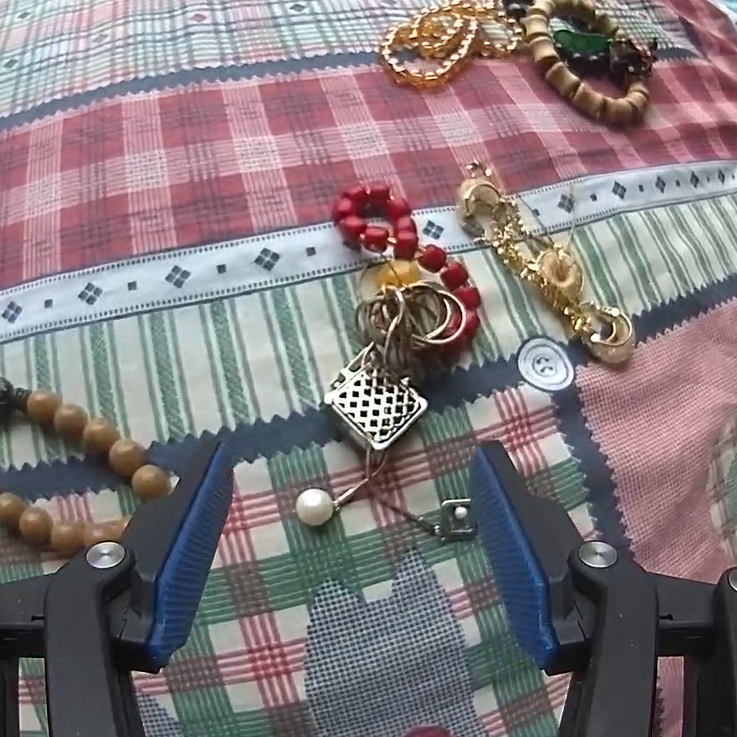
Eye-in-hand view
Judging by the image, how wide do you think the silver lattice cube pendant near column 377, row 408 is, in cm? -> ~2.7 centimetres
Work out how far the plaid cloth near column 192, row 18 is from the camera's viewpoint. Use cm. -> ~23.6 centimetres
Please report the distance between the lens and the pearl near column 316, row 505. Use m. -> ~0.152 metres
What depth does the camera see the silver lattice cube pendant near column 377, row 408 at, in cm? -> ~16.2 centimetres
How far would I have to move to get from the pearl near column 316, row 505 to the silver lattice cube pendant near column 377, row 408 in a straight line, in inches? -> ~1.4 inches
